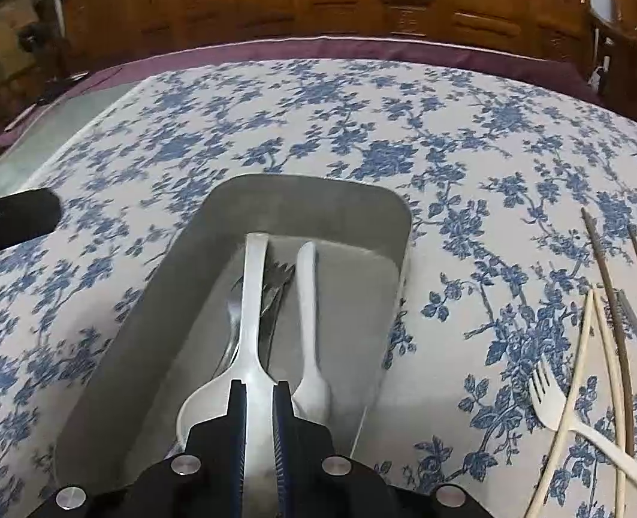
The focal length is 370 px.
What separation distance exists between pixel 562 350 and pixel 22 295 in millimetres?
426

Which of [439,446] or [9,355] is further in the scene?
[9,355]

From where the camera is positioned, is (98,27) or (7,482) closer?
(7,482)

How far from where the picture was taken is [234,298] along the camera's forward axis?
0.734 ft

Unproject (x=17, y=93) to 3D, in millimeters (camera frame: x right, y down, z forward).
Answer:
(-1266, -800, 1109)

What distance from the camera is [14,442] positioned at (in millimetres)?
163

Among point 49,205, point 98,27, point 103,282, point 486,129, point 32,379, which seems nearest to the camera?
point 49,205

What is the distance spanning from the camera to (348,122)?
0.37m

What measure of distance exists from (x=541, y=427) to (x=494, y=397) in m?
0.03

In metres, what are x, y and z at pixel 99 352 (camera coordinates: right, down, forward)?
(-0.146, 0.061, 0.211)

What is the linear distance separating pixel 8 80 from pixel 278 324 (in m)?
1.77

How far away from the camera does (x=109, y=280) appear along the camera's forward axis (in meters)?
0.25

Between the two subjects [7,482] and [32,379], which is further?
[32,379]

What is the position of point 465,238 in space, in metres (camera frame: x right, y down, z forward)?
(0.106, -0.016, 0.250)

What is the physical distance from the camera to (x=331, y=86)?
441 millimetres

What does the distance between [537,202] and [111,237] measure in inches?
14.55

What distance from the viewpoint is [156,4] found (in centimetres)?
110.2

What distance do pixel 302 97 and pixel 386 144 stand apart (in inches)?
5.76

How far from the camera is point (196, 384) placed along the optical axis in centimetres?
19.1

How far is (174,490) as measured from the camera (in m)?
0.06

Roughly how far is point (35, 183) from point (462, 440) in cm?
56.4

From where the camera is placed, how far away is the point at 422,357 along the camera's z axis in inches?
7.63

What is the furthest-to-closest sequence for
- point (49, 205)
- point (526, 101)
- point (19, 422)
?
point (526, 101) → point (19, 422) → point (49, 205)
